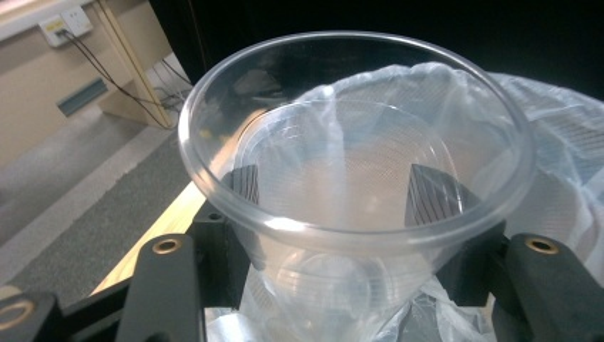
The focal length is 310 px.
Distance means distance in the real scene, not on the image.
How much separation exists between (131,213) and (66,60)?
0.662 metres

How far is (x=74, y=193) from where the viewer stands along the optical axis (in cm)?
146.8

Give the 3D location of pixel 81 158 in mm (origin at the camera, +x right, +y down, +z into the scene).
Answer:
(-1180, -66, 1643)

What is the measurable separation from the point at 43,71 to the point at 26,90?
0.300 ft

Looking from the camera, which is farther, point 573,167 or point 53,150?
point 53,150

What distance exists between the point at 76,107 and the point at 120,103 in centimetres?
46.9

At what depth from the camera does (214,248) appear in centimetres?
7.9

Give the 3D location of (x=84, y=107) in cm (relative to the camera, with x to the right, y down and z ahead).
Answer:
(-94.1, -27.6, 132.7)

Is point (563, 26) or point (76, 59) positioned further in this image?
point (76, 59)

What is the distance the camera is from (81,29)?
3.984ft

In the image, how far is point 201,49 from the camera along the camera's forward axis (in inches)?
54.50

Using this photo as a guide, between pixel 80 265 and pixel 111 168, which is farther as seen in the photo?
pixel 111 168

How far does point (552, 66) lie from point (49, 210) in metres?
1.934

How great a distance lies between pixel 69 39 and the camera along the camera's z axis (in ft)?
3.901

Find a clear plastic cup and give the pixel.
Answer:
(356,177)

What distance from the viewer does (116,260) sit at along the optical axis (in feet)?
3.891

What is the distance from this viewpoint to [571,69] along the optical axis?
2.314 ft

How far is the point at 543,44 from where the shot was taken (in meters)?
0.714
